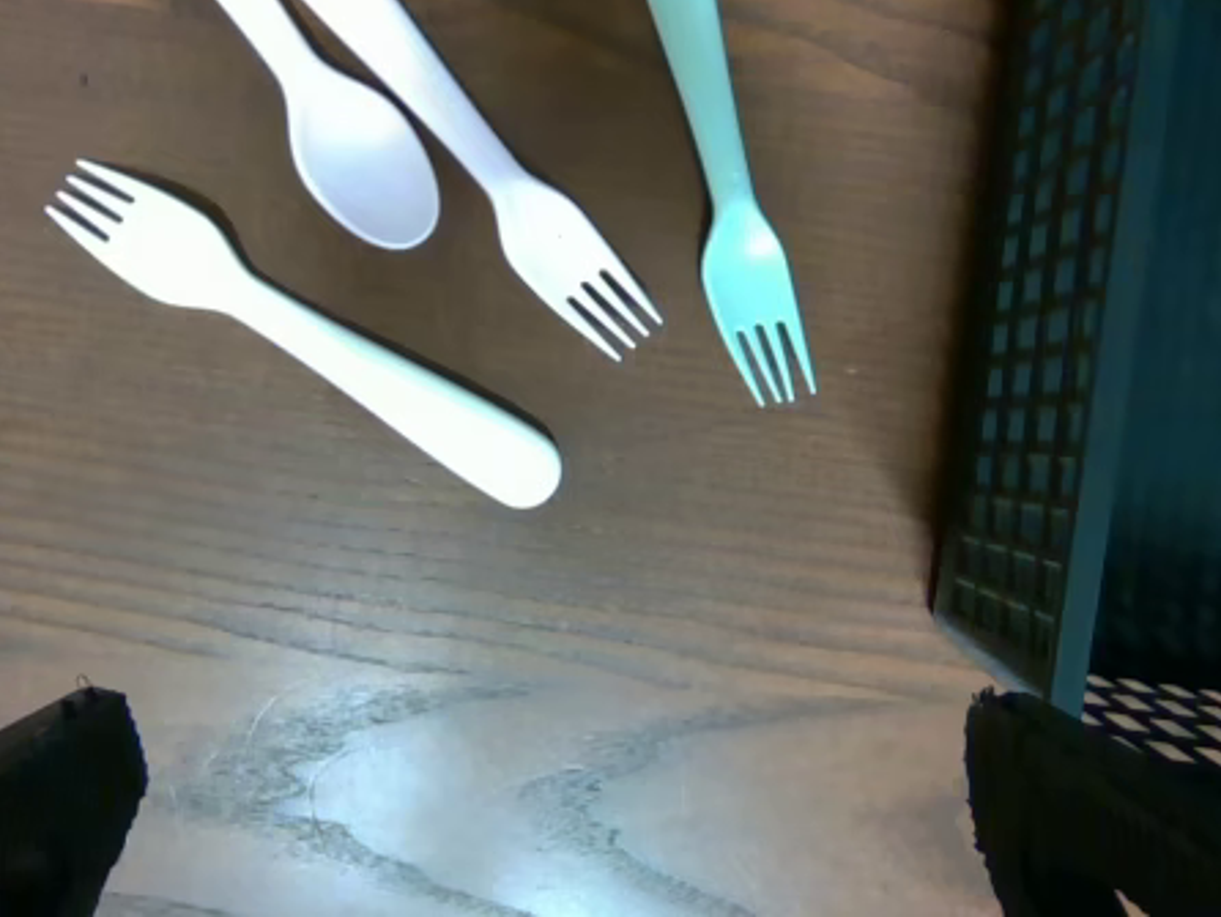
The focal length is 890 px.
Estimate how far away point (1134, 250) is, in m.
0.18
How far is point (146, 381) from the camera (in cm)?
24.6
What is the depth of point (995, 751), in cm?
9.0
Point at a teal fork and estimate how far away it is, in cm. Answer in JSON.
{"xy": [746, 275], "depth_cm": 25.8}
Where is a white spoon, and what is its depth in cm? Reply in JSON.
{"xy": [362, 162], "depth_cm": 24.8}
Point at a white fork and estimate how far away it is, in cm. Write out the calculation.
Location: (138, 228)
Edge pixels: (70, 187), (548, 495)
Span in the image = sqrt((548 - 70)**2 + (495 - 187)**2) = 569 px
Real span ~ 15.8 cm
Depth = focal length * real span / span in the image = 890 * 15.8 / 569 = 24.7 cm
